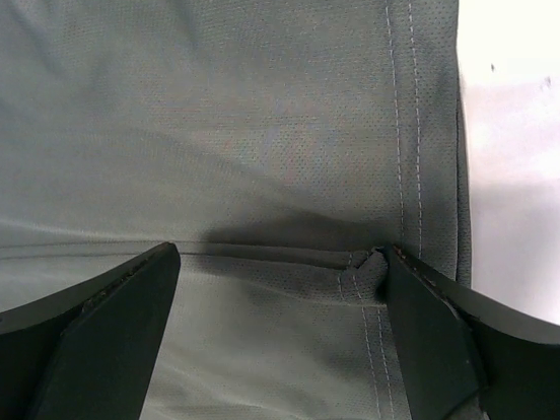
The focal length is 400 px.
[request] How far away does the spot at pixel (x=470, y=128) sit from the point where this was shot?
[reply] Somewhere near 5.0 inches.
[request] How far away does the spot at pixel (x=53, y=289) sit from the point where this was shot?
[reply] Somewhere near 8.7 inches.
[request] How far away does the spot at pixel (x=492, y=410) sit from the point where this was shot?
[reply] Somewhere near 2.7 inches.
[request] How far away does the spot at pixel (x=248, y=326) sit from the point where this was shot?
[reply] Somewhere near 7.1 inches.
[request] How far away does the spot at pixel (x=298, y=408) sit from the point where this was shot?
[reply] Somewhere near 7.2 inches.
[request] How far away does the spot at pixel (x=350, y=108) sit from the point where this was shot?
[reply] Somewhere near 5.3 inches.
[request] Checking: how far is the spot at pixel (x=221, y=133) from my camera right now?
[reply] I'd estimate 6.0 inches.
[request] How far would I have to move to get from the spot at pixel (x=53, y=289) to the spot at pixel (x=221, y=133) in a straight line?
[reply] Around 5.6 inches, point to point.
